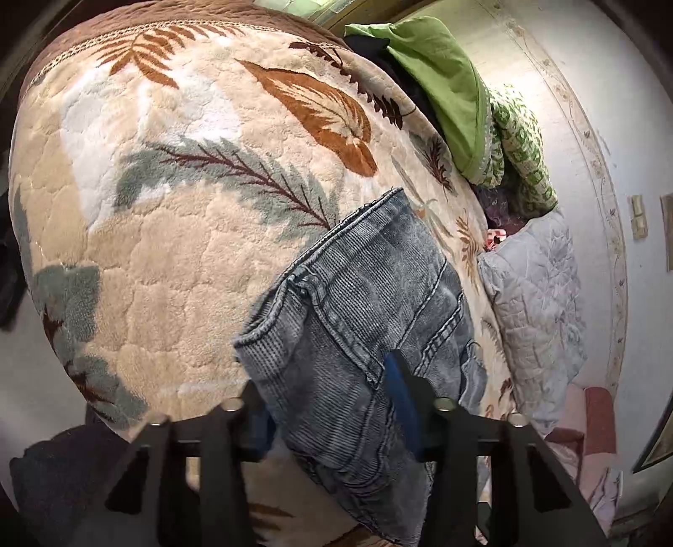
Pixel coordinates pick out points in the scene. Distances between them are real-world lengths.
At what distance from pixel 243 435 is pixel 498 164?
0.66 m

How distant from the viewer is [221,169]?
119 mm

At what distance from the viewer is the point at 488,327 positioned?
18.75 inches

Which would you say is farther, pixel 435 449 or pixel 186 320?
pixel 186 320

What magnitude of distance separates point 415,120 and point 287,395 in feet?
1.43

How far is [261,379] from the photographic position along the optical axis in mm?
80

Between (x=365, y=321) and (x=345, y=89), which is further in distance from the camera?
(x=345, y=89)

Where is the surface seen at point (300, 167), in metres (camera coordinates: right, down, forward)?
(-0.023, -0.083, 0.160)

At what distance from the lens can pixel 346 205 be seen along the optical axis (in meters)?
0.19

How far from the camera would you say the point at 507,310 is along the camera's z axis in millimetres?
505

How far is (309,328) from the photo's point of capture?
0.10 meters

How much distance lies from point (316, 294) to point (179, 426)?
7.5 cm

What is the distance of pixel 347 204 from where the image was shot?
0.618 ft

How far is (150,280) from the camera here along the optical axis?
91mm

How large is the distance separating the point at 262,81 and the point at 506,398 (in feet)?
2.60

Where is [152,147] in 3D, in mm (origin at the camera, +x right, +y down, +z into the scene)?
(-93, -72, 91)

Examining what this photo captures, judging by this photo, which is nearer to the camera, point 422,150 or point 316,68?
point 316,68
